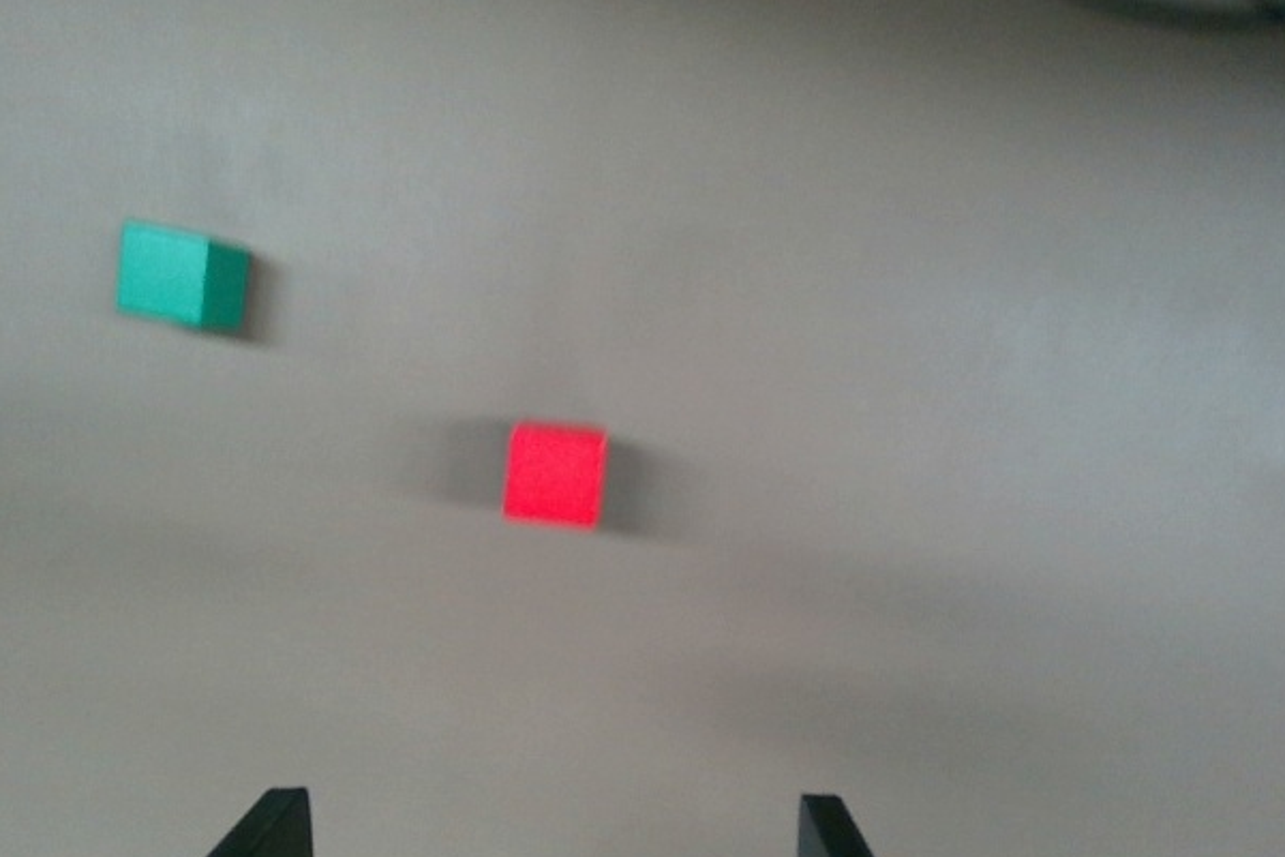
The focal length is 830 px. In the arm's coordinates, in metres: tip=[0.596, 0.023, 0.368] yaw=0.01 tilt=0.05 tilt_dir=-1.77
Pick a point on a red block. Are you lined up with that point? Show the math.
Red block: at (557, 461)
Spot straight below the gripper: (601, 509)
Error right in the picture ~ -0.023 m
Error up in the picture ~ 0.037 m
Picture right, in the arm's axes = (cos(yaw), sin(yaw)) = (cos(0.01), sin(0.01)) = (1.000, 0.010)
Picture up, in the arm's axes = (-sin(yaw), cos(yaw)) = (-0.010, 1.000)
Move = error right * picture right + error up * picture up = -0.023 * (1.000, 0.010) + 0.037 * (-0.010, 1.000) = (-0.023, 0.037) m
Goal = tip + move = (0.596, 0.023) + (-0.023, 0.037) = (0.573, 0.060) m
Distance to move = sqrt((-0.023)**2 + 0.037**2) = 0.044 m
Lined up (within 0.02 m)? 0.044 >= 0.02, so no
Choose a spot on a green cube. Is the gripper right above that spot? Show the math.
Green cube: at (176, 275)
Spot straight below the gripper: (601, 509)
Error right in the picture ~ -0.232 m
Error up in the picture ~ 0.142 m
Picture right, in the arm's axes = (cos(yaw), sin(yaw)) = (cos(0.01), sin(0.01)) = (1.000, 0.010)
Picture up, in the arm's axes = (-sin(yaw), cos(yaw)) = (-0.010, 1.000)
Move = error right * picture right + error up * picture up = -0.232 * (1.000, 0.010) + 0.142 * (-0.010, 1.000) = (-0.233, 0.140) m
Goal = tip + move = (0.596, 0.023) + (-0.233, 0.140) = (0.363, 0.163) m
Distance to move = sqrt((-0.233)**2 + 0.140**2) = 0.272 m
Lined up (within 0.02 m)? 0.272 >= 0.02, so no
